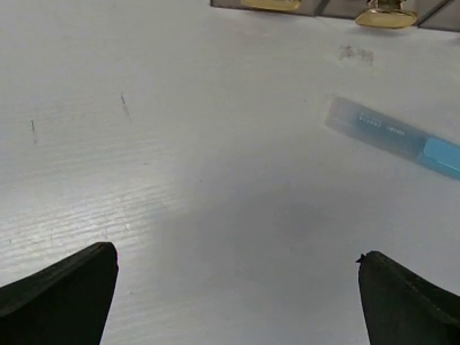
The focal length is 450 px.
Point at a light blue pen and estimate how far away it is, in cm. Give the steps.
Location: (363, 123)
Edge pixels: (395, 153), (406, 125)
Size in the image = √((406 - 395)² + (153 - 125)²) = 30 px
Real size ≈ 2.2 cm
Distance = focal length × real size / size in the image = 450 × 2.2 / 30 = 33.0 cm
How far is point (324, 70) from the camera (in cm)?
33.1
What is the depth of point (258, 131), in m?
0.325
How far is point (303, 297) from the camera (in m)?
0.330
